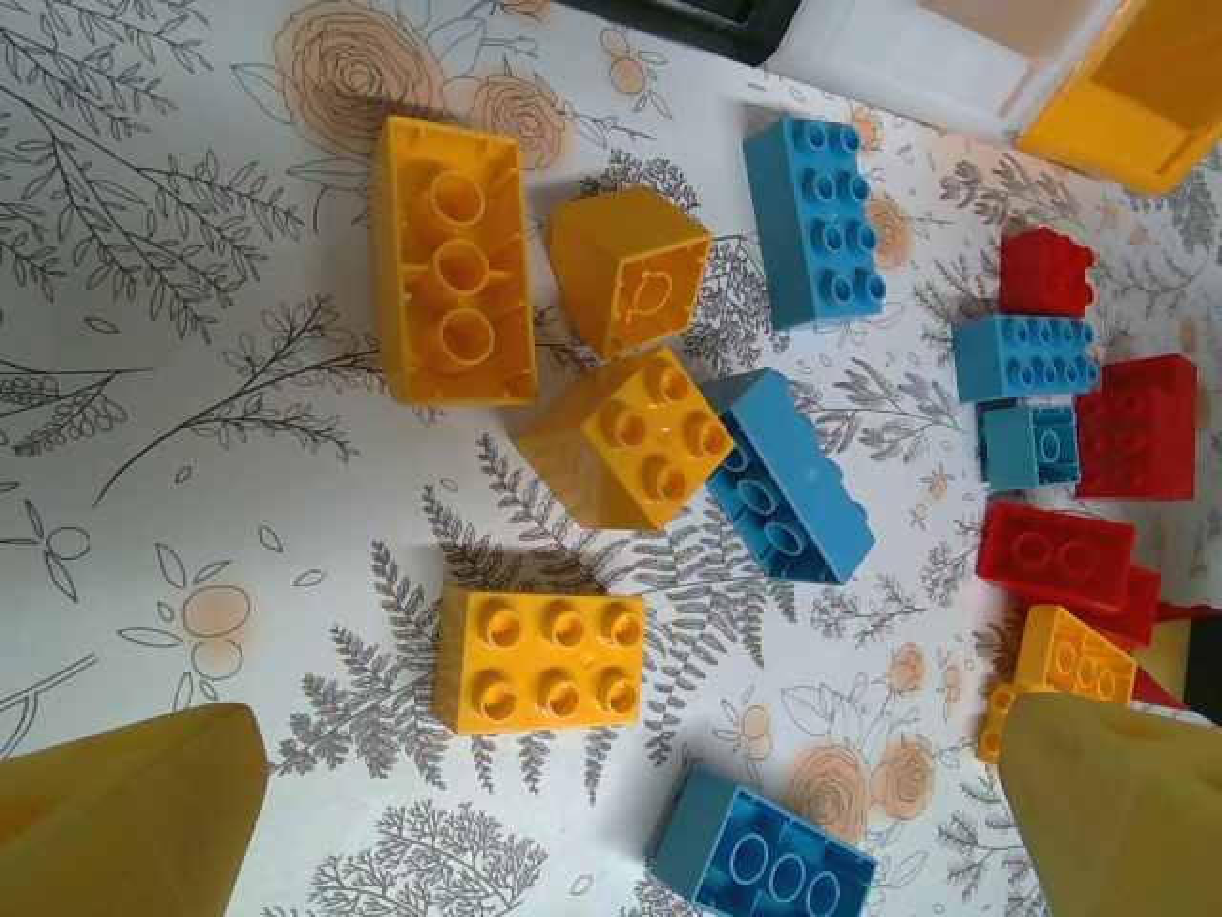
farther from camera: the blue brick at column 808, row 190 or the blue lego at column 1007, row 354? the blue lego
